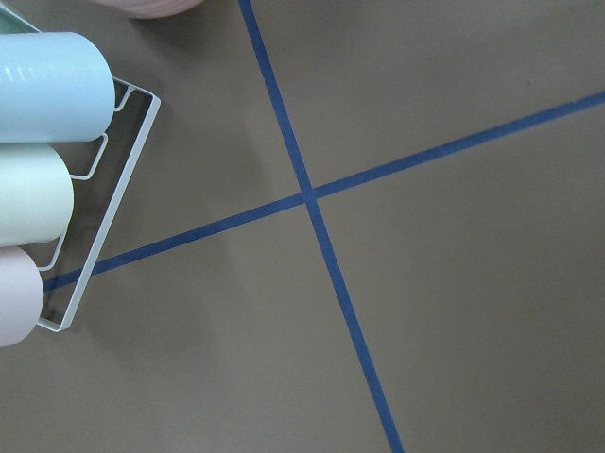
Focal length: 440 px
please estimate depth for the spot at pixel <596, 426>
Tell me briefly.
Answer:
Approximately 35.5 cm.
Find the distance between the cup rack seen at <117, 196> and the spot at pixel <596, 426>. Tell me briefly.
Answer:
Close to 44.6 cm.
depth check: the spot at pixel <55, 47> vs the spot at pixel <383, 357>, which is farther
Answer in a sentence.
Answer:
The spot at pixel <383, 357> is further away.
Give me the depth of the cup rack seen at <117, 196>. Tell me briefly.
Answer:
Roughly 39.0 cm from the viewpoint.
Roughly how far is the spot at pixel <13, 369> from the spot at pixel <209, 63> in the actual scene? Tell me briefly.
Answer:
Around 32.9 cm, point to point.
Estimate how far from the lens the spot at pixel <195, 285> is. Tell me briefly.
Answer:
Close to 38.6 cm.
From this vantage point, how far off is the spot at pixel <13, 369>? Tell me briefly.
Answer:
About 39.8 cm.
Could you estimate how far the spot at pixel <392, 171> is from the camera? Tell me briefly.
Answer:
Close to 37.4 cm.
